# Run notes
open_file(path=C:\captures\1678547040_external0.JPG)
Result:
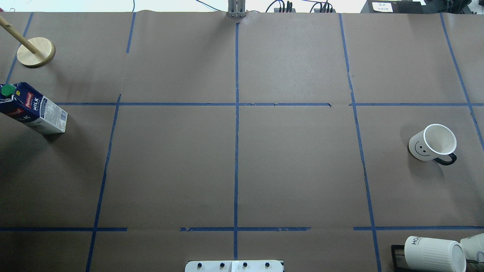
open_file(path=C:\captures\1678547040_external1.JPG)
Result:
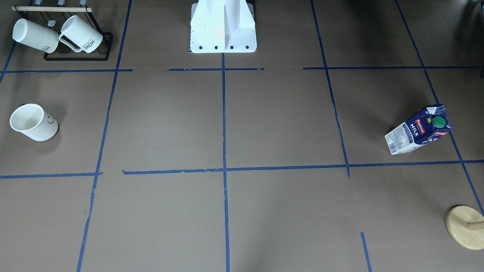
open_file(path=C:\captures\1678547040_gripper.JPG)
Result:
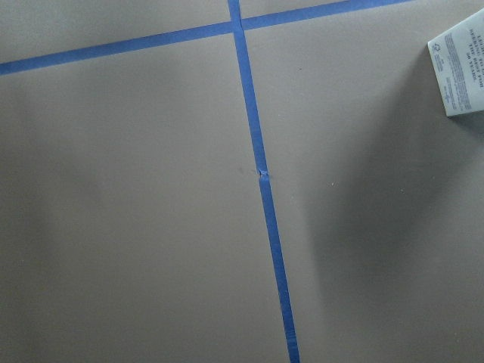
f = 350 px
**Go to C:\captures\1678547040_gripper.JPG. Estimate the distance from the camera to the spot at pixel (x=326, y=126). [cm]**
32.4 cm

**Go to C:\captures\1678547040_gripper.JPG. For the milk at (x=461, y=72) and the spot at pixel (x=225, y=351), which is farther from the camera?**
the spot at pixel (x=225, y=351)

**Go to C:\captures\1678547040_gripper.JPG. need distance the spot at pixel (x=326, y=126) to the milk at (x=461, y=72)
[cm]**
11.5 cm

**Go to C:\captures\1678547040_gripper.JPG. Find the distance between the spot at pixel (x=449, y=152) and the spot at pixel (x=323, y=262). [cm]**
15.7 cm

